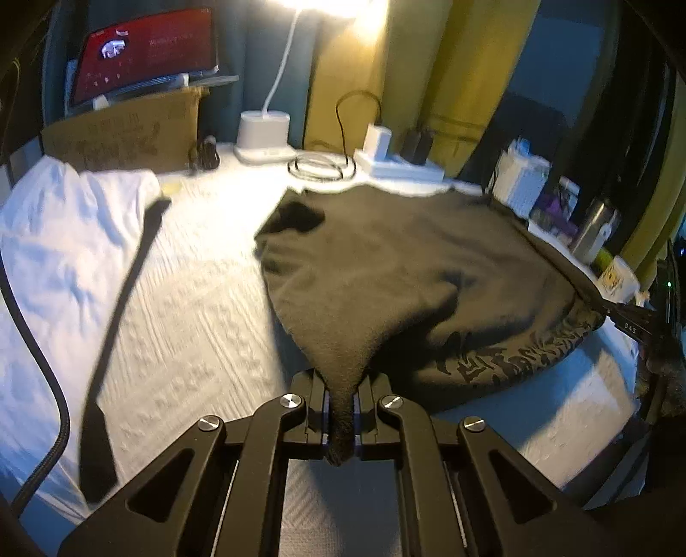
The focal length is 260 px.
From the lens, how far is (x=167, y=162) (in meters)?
0.304

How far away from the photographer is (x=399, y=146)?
0.480m

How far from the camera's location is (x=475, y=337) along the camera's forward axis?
0.606ft

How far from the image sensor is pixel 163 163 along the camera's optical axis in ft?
0.986

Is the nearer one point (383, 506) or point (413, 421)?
point (413, 421)

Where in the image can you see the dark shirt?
(412, 274)

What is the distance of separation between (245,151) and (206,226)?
0.216 metres

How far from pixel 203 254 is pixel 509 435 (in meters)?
0.319

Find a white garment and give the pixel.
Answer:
(64,240)

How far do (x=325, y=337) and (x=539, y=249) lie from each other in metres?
0.411

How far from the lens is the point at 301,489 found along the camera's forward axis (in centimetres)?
11.7

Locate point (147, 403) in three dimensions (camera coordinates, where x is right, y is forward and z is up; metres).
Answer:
(-0.127, 0.124, -0.080)

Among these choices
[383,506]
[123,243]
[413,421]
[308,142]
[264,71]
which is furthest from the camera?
[308,142]

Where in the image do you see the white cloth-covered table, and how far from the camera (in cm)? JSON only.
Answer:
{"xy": [202, 309], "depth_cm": 18.7}

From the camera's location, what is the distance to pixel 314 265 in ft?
0.687

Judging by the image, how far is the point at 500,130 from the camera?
0.424m

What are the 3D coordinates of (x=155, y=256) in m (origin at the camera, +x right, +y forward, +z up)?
(-0.180, 0.210, 0.026)

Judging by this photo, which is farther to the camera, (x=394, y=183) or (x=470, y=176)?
(x=470, y=176)

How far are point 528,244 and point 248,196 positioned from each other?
437 millimetres

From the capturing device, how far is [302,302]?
15.9 centimetres
